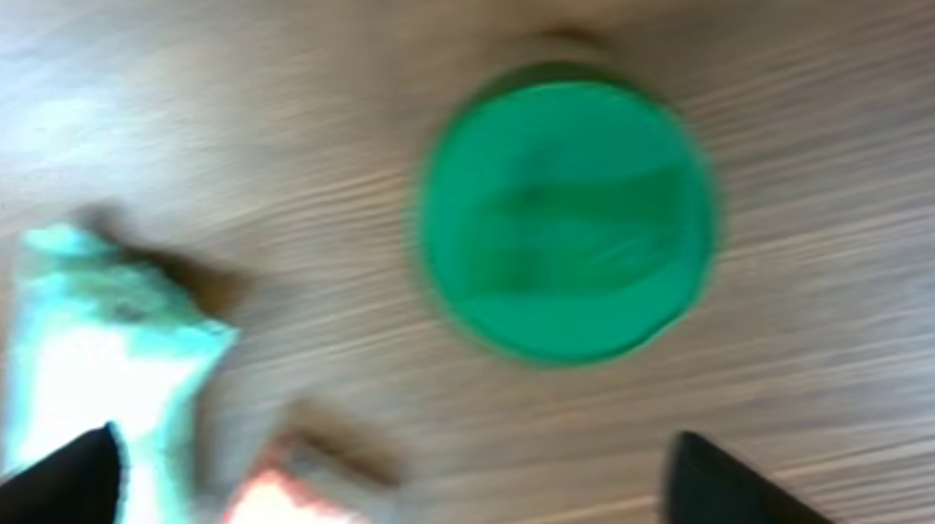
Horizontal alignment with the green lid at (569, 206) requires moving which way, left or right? Right.
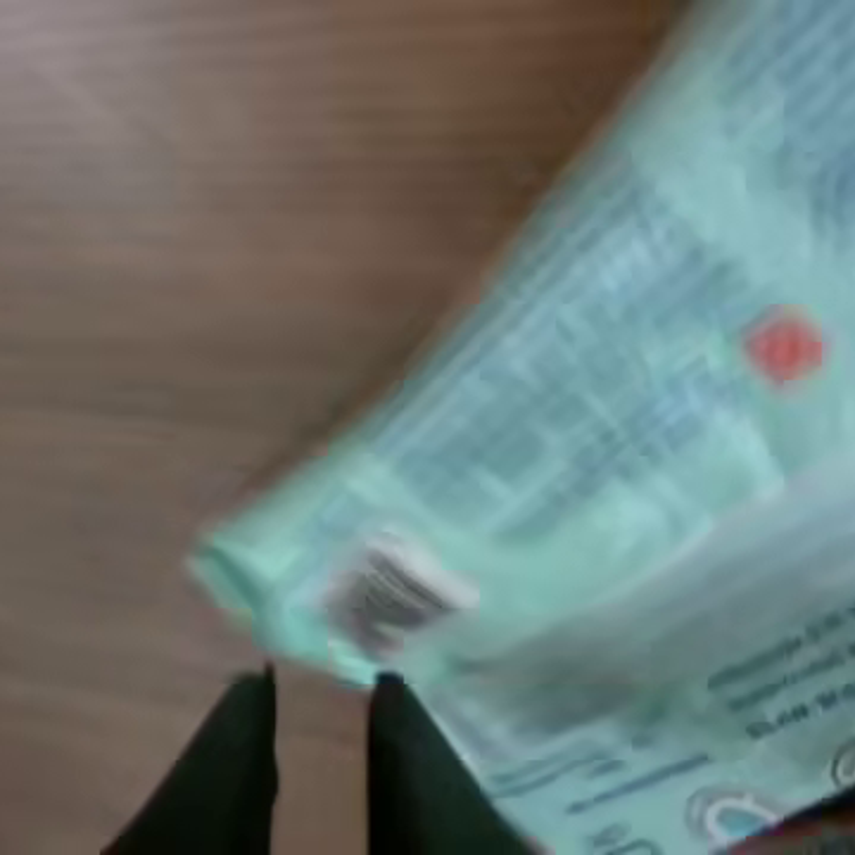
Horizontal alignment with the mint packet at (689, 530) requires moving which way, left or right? Right.
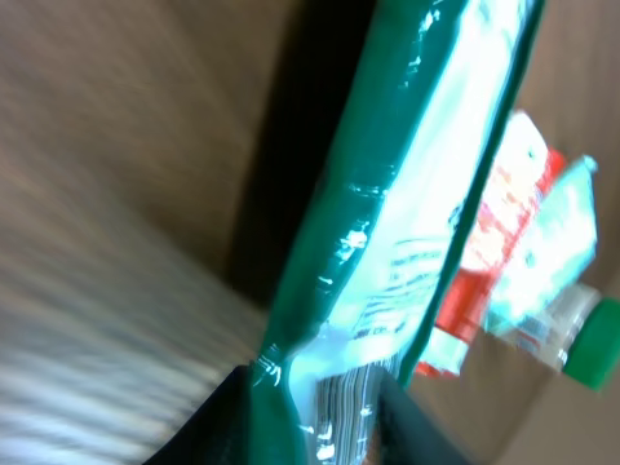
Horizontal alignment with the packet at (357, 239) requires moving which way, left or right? Right.
